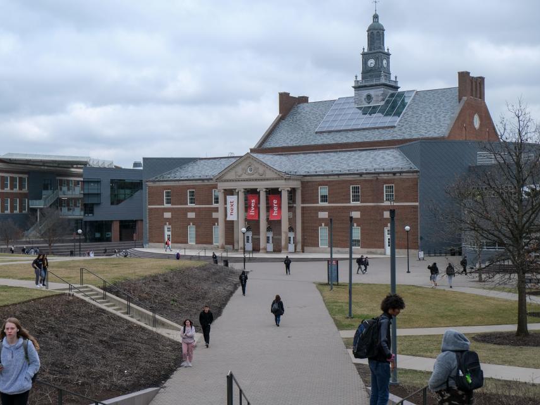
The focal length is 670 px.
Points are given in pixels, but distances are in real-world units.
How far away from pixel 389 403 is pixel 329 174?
52.8 m

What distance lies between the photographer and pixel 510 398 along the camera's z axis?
1397 cm

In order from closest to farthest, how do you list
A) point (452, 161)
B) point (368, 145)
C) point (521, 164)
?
1. point (521, 164)
2. point (452, 161)
3. point (368, 145)

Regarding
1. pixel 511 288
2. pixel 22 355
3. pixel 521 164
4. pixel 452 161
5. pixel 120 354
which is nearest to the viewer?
pixel 22 355

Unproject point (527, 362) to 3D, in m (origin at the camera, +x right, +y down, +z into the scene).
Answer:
(7.37, 4.58, 19.04)

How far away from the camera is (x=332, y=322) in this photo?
28.0 metres

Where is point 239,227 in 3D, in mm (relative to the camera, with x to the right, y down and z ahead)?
(-3209, 2642, 70696)

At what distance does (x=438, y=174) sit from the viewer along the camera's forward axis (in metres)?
61.6

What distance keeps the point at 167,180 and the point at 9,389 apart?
68.0 m

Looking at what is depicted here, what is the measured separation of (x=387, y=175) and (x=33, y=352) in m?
55.4

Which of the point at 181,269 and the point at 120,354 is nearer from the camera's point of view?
the point at 120,354

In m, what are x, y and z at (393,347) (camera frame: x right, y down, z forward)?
(2.97, 3.50, 16.04)

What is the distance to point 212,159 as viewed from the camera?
259ft

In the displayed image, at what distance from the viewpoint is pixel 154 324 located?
86.2 feet

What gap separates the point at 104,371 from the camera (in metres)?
18.3

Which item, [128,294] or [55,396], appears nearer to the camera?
[55,396]

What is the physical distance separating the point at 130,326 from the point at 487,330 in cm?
1345

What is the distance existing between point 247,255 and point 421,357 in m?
45.8

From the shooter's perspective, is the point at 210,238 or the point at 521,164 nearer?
the point at 521,164

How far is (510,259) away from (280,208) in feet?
142

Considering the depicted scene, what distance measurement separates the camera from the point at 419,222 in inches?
2419

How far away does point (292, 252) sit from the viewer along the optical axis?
68.2m

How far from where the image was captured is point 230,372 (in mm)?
11468
